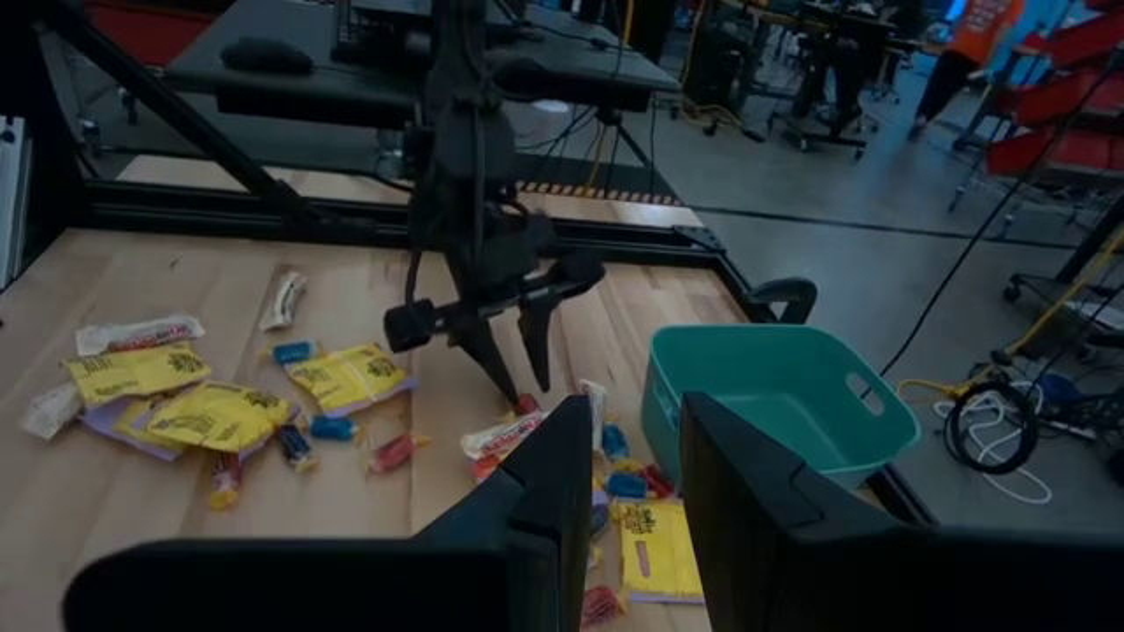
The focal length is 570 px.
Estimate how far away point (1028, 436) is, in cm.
171.9
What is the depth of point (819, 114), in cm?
465.3
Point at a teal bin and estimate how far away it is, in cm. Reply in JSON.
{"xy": [782, 371], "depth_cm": 55.4}
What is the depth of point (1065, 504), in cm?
178.1
